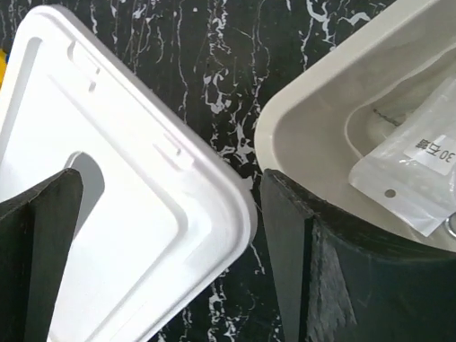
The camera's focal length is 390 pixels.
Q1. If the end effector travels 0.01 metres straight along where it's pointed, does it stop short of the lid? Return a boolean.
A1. True

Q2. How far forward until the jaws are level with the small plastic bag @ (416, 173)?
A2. Around 0.035 metres

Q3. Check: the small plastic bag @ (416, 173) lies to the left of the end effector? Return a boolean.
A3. False

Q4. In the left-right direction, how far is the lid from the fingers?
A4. Left 0.006 metres

